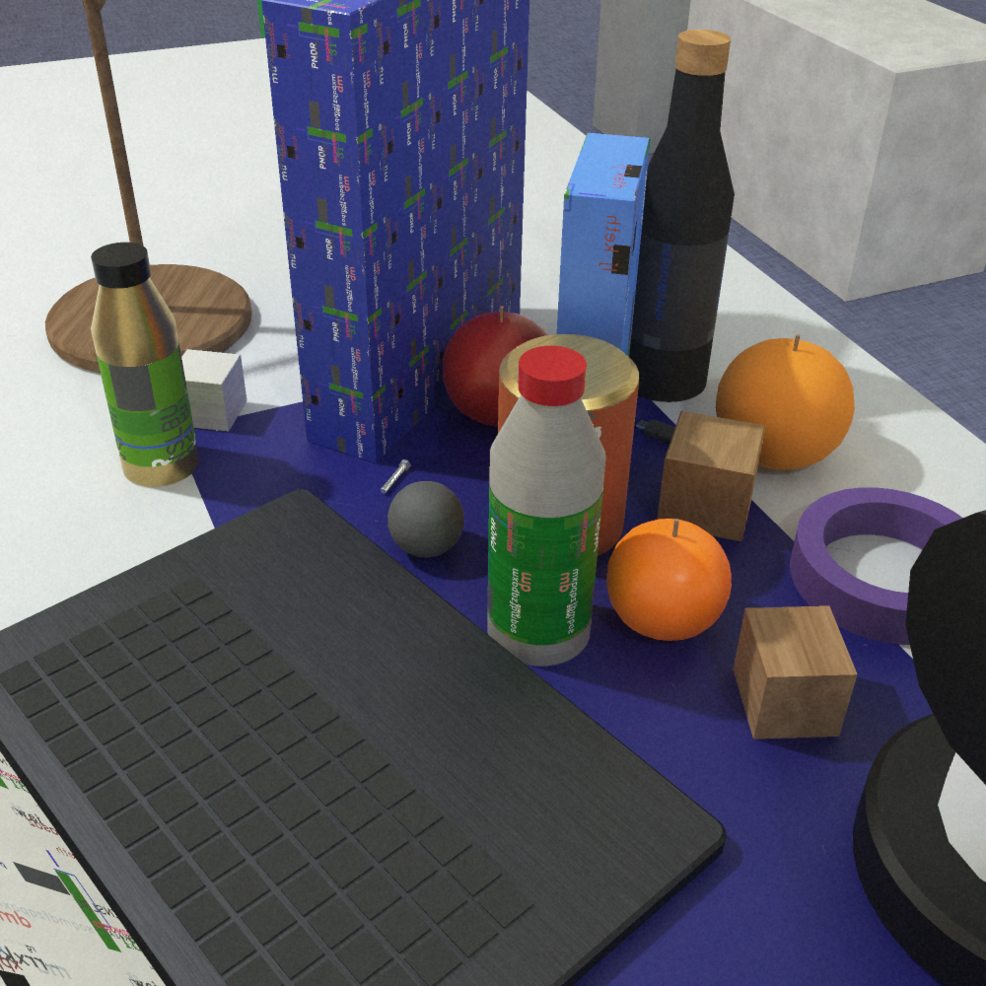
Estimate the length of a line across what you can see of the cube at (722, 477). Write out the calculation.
Real span ≈ 5.1 cm
Edge pixels: (664, 466), (754, 484)
Apparent span = sqrt((754 - 664)^2 + (484 - 466)^2) = 92 px
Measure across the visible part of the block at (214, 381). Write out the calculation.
Real span ≈ 5.2 cm
Edge pixels: (210, 352), (221, 430)
Apparent span = sqrt((221 - 210)^2 + (430 - 352)^2) = 79 px
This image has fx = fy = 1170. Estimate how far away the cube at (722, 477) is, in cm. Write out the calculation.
Distance from the camera = focal length * real span / apparent span = 1170 * 5.1 / 92 = 64.9 cm
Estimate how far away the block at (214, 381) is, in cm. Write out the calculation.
Distance from the camera = focal length * real span / apparent span = 1170 * 5.2 / 79 = 77.0 cm
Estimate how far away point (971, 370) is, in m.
2.091
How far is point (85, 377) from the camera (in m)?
0.807
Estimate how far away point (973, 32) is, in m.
2.190
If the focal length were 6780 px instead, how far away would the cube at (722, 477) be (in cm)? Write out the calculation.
Distance from the camera = focal length * real span / apparent span = 6780 * 5.1 / 92 = 375.8 cm
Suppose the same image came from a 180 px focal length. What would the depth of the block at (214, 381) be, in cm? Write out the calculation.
Distance from the camera = focal length * real span / apparent span = 180 * 5.2 / 79 = 11.8 cm
